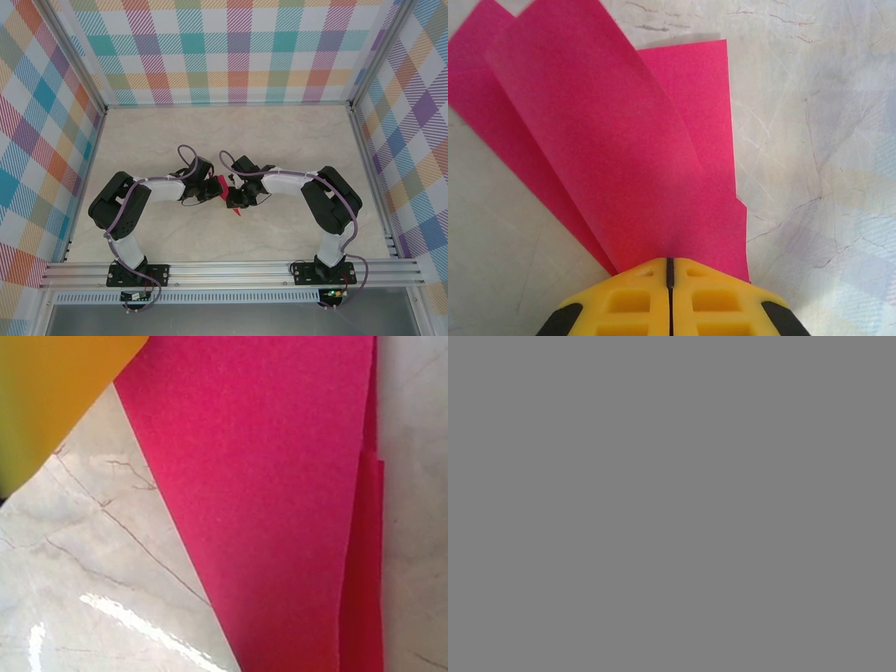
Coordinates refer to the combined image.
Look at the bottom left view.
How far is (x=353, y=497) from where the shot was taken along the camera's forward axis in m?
0.073

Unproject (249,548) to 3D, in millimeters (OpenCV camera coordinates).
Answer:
(4, 7, 84)

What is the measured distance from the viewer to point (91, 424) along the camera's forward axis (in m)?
0.095

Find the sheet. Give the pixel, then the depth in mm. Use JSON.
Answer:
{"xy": [260, 405], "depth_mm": 74}

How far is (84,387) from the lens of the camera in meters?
0.063

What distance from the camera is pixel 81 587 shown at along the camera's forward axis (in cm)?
11.3

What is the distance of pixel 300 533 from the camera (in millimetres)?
78

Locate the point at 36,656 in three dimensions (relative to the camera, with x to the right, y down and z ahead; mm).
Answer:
(-50, 41, 133)

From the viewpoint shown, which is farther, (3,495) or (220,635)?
(220,635)

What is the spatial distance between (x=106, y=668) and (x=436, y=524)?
84 mm

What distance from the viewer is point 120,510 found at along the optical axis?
0.099m

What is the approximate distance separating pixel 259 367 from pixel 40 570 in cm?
7.6

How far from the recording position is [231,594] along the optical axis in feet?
0.292

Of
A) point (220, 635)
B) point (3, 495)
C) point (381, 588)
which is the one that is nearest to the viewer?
point (3, 495)

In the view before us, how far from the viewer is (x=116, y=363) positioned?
70 mm

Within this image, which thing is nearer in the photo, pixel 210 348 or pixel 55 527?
pixel 210 348

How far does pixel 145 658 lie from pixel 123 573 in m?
0.021
